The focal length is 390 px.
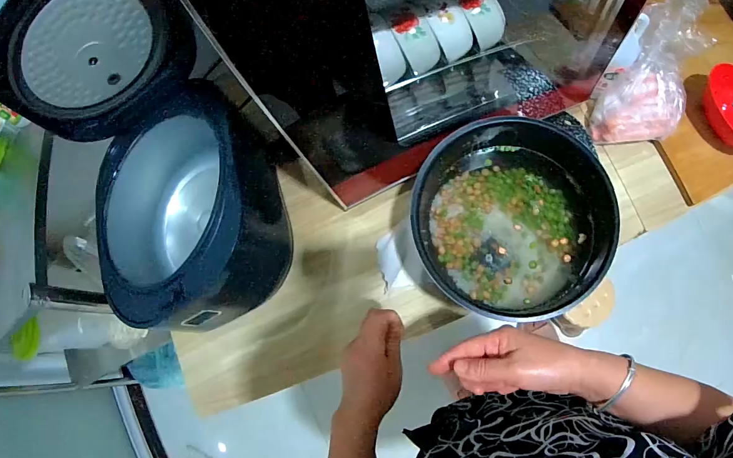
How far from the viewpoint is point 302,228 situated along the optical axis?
589 mm

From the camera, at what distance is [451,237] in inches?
19.63

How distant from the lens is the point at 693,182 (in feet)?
1.500

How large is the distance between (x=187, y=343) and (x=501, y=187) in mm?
583

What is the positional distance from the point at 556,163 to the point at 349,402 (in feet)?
1.292

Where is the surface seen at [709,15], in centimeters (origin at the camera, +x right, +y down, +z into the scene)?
(83.3, -61.4, 58.7)

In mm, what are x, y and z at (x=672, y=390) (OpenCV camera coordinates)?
(253, 141, 228)

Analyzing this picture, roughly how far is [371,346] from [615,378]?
0.214 metres

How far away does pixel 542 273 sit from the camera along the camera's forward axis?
46.6 cm

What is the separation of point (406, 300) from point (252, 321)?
25.4cm

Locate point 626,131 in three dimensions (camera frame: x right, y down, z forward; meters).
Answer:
(0.385, -0.161, 0.477)

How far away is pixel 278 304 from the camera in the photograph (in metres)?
0.584

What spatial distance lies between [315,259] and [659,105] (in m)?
0.592

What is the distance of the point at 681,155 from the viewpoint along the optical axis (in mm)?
471

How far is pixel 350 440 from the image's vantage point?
0.334 meters

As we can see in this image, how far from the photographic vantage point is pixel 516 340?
0.283 metres

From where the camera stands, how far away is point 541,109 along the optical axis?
0.561 m
